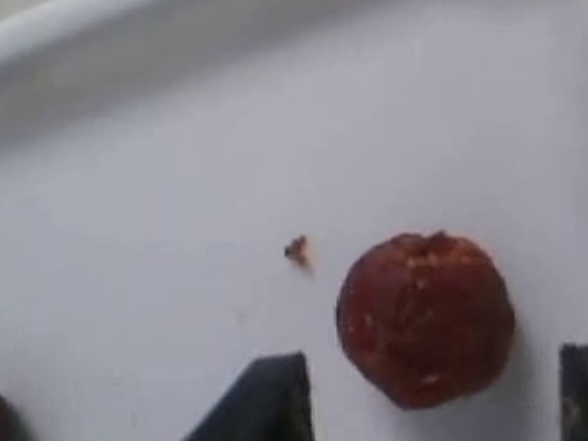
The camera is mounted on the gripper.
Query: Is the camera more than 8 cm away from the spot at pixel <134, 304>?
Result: yes
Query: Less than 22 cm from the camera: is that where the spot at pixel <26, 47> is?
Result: yes
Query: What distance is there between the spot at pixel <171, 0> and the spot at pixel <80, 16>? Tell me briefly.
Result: 1.6 cm
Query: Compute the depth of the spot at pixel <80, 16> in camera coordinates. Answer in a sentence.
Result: It's 16.7 cm away.
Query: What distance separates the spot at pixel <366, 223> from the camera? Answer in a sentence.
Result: It's about 16.4 cm away.
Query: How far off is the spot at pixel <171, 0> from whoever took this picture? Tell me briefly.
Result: Looks like 16.3 cm.
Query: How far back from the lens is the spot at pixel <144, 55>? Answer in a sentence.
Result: The depth is 16.9 cm.
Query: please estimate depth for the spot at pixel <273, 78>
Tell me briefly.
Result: Around 16.4 cm.
